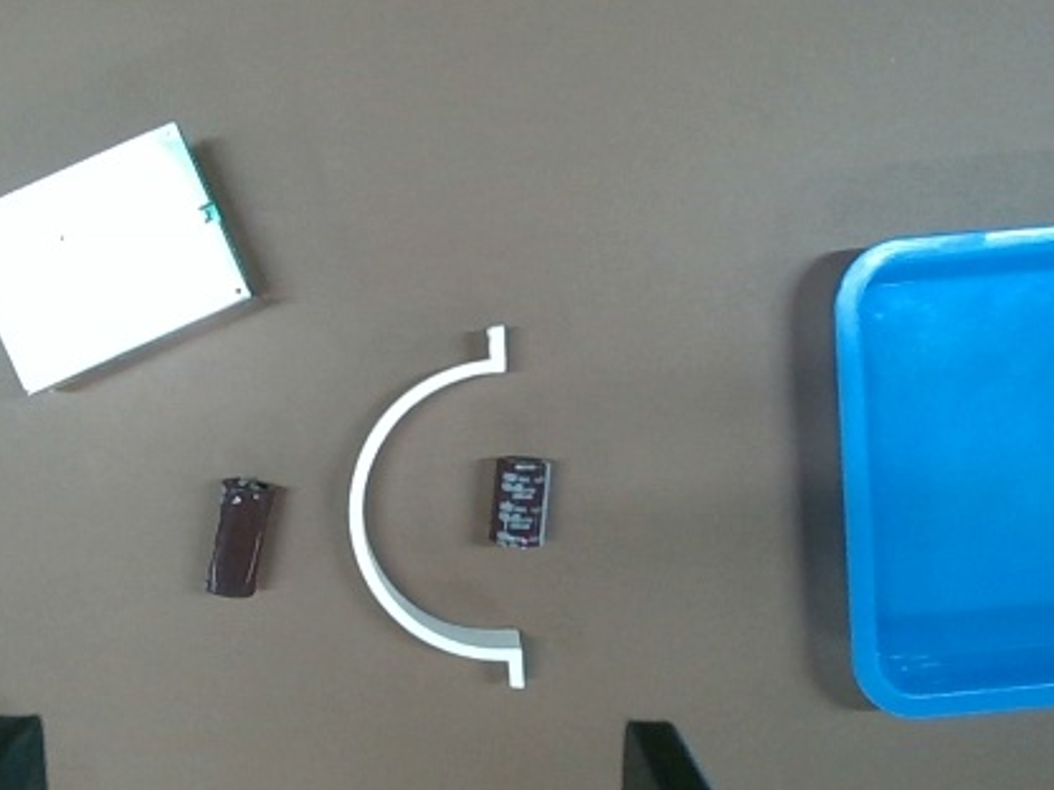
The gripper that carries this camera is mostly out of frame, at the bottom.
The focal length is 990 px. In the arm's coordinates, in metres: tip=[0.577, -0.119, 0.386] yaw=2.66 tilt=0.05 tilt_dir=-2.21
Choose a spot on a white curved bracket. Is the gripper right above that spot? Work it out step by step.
White curved bracket: at (475, 644)
Going straight down, the gripper lands at: (374, 484)
Error right in the image ≈ 0.054 m
Error up in the image ≈ -0.088 m
Image right, in the arm's axes = (cos(yaw), sin(yaw)) = (cos(2.66), sin(2.66)) = (-0.886, 0.463)
Image up, in the arm's axes = (-sin(yaw), cos(yaw)) = (-0.463, -0.886)
Move = error right × image right + error up × image up = 0.054 × (-0.886, 0.463) + (-0.088) × (-0.463, -0.886) = (-0.007, 0.103) m
Goal = tip + move = (0.577, -0.119) + (-0.007, 0.103) = (0.570, -0.016) m
Distance to move = √((-0.007)² + 0.103²) = 0.103 m
Lined up (within 0.02 m)? 0.103 ≥ 0.02, so no
